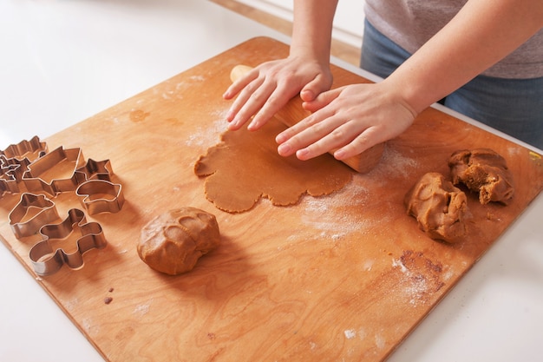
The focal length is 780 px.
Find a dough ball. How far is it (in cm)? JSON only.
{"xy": [178, 240], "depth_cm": 88.2}
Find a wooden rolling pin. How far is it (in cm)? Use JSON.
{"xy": [299, 115], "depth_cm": 106.1}
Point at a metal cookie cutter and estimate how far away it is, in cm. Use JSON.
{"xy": [64, 231], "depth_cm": 94.0}
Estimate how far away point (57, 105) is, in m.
1.19
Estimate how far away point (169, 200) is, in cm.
98.3
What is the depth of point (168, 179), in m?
1.01
